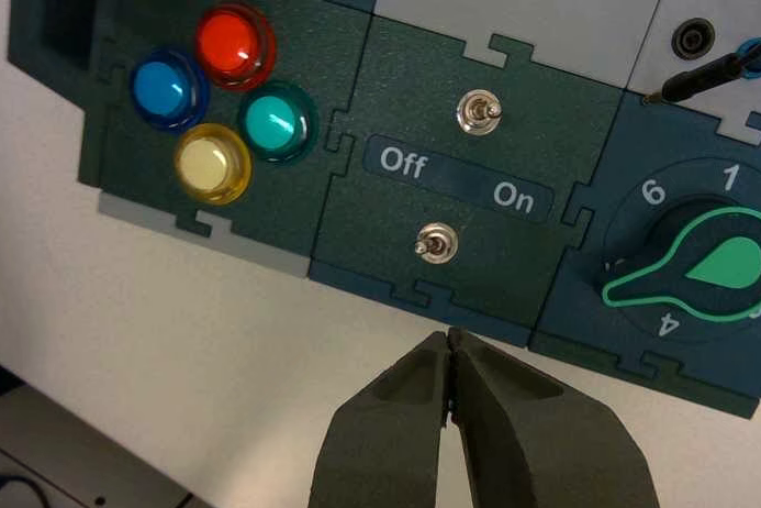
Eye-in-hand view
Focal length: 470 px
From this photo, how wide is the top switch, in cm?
1.7 cm
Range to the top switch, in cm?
18.0 cm
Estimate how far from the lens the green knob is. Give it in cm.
16.3 cm
